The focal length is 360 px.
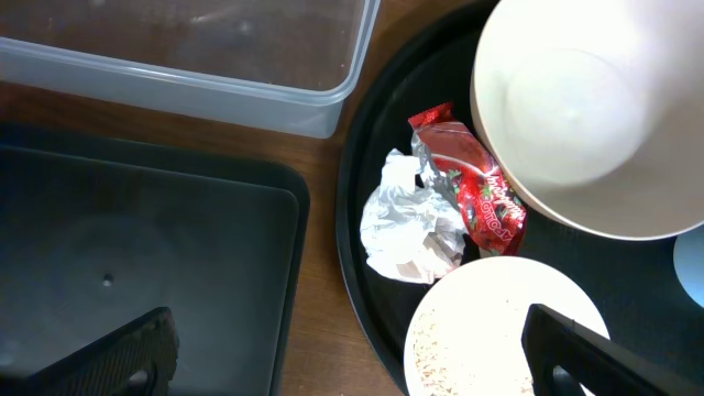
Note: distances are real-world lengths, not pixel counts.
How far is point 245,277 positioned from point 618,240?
284 millimetres

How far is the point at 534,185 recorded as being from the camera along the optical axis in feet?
0.901

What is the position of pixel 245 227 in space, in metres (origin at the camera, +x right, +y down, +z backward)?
(-0.078, 0.021, -0.260)

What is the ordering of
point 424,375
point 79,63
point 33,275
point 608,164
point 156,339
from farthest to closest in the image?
1. point 608,164
2. point 33,275
3. point 424,375
4. point 79,63
5. point 156,339

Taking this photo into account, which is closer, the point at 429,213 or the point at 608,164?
the point at 429,213

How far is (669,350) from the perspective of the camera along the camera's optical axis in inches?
10.34

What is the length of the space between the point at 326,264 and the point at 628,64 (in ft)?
0.984

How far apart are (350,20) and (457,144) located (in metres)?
0.142

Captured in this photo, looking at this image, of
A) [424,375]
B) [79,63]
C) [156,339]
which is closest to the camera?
[156,339]

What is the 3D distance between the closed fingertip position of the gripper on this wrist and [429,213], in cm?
14.6

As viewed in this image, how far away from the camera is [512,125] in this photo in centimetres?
28.5

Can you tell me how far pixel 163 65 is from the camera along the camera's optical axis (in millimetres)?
280

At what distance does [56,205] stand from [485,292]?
0.304 m

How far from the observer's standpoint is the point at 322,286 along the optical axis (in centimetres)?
25.7

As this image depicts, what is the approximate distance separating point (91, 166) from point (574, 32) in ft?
1.300

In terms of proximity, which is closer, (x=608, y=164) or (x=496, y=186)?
(x=496, y=186)

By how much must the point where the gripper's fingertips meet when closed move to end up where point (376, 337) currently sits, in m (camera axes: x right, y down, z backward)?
(0.017, 0.059, -0.144)

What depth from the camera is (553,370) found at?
0.082 meters

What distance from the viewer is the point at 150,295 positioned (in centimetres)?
24.8

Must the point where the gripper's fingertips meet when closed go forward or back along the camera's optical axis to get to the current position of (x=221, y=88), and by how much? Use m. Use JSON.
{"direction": "forward", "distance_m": 0.088}

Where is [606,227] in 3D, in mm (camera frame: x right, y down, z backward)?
(173, 20, -241)

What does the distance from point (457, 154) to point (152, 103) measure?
219 mm

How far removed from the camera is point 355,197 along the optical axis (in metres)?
0.266

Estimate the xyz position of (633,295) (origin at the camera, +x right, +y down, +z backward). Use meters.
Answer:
(0.213, 0.074, -0.268)

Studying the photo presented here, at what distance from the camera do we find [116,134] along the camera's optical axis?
0.877 ft

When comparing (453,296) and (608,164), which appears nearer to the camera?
(453,296)

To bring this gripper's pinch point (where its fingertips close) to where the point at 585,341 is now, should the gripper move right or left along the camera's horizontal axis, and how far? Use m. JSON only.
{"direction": "right", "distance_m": 0.048}
